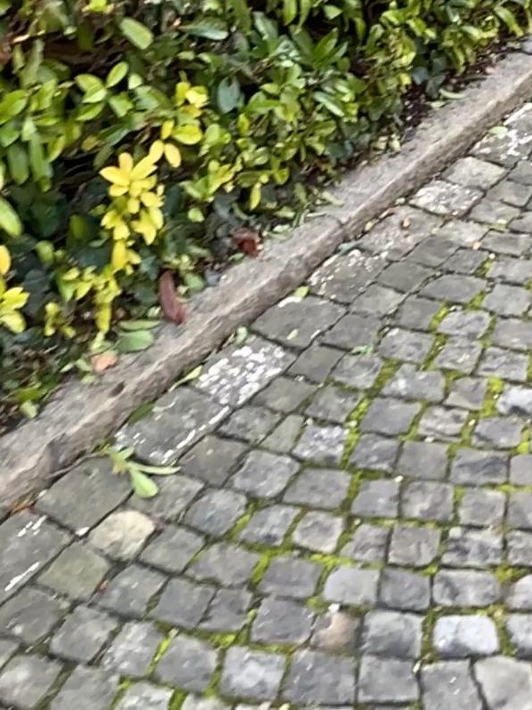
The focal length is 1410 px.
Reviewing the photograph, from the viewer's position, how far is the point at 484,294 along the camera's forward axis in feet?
9.38

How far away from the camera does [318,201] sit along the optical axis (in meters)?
3.12

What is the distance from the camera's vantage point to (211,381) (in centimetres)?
264

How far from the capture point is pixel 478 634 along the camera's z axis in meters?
2.10

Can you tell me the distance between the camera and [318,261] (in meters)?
2.96

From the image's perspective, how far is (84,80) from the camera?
2458 millimetres

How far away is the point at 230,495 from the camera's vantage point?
7.85 feet

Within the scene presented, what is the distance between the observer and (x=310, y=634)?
212cm

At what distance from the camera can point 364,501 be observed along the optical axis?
236cm
